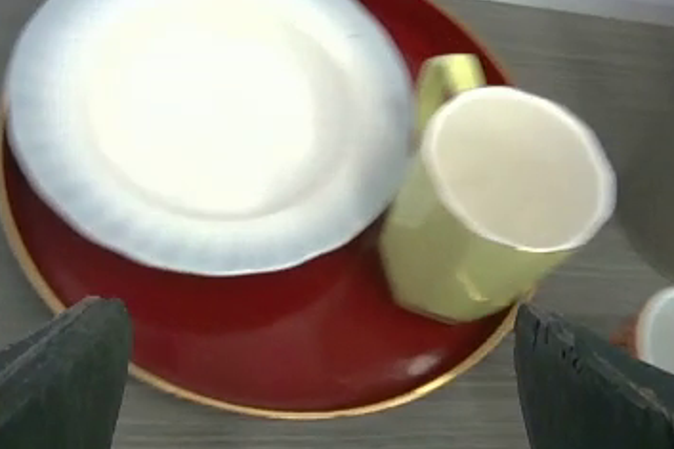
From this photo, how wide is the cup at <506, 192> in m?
0.08
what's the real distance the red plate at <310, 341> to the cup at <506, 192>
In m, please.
0.12
